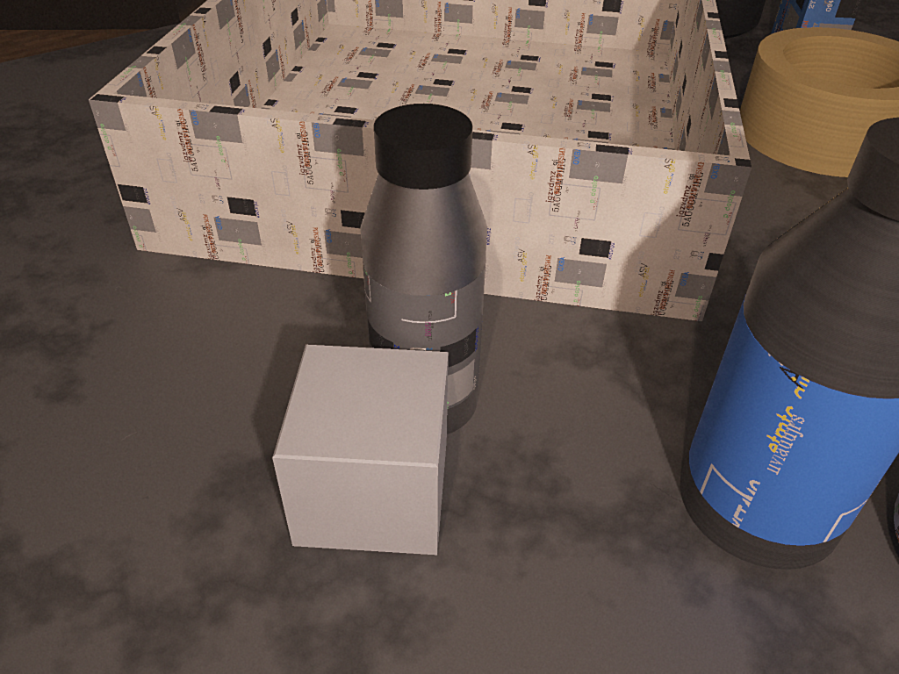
**From where this photo was taken, how far away is the bin at [472, 65]? I need it in cm. No need to be exact.**
approximately 55 cm

**What is the depth value of the bottle at [427, 246]? I need it in cm. No need to be exact.**
approximately 24 cm

**Out of pixel [179, 11] and pixel [384, 217], which is closer in?**
pixel [384, 217]

**Guess how far the block at [364, 449] is from the lens. I need it in cm. No need to be exact.**
approximately 23 cm

**Which is closest to the camera between pixel [816, 409] and pixel [515, 16]?**
pixel [816, 409]

**How far away from the viewer does pixel [722, 508] sit? I need it in cm. No need to be exact.**
approximately 25 cm

**How far into the scene is pixel [146, 408], counting from the camera? I need it in cm. No need to be exact.**
approximately 30 cm

